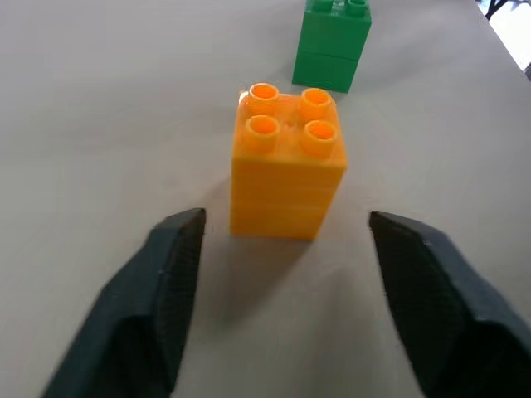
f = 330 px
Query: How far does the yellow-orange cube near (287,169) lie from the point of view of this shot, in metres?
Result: 0.09 m
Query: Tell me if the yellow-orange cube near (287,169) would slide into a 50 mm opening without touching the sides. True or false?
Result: True
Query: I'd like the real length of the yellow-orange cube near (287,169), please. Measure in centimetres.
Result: 5 cm
